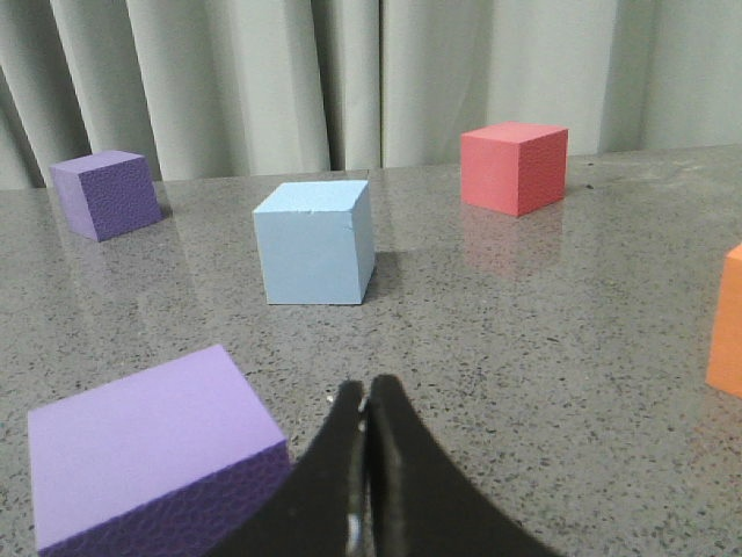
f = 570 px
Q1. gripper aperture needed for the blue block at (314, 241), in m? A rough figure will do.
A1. 0.08 m

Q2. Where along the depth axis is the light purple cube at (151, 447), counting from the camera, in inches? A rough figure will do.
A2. 6 in

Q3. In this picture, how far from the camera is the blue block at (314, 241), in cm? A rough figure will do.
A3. 33 cm

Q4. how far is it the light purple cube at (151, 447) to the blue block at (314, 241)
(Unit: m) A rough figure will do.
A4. 0.19 m

